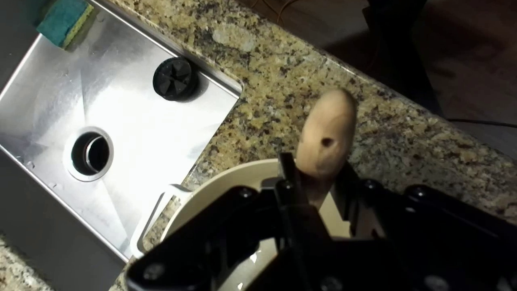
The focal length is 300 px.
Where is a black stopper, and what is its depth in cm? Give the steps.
Location: (173, 79)
Endpoints: (157, 67), (194, 91)
Span in pixels = √((194 − 157)² + (91 − 67)²) = 44 px
Real span ≈ 8.7 cm
Depth = focal length × real span / span in pixels = 300 × 8.7 / 44 = 59.3 cm
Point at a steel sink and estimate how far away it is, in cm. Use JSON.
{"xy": [121, 121], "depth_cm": 60.0}
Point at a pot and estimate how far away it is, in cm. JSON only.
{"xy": [225, 175], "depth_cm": 26.7}
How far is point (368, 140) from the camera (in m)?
0.349
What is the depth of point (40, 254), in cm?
46.3
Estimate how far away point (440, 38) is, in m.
1.134
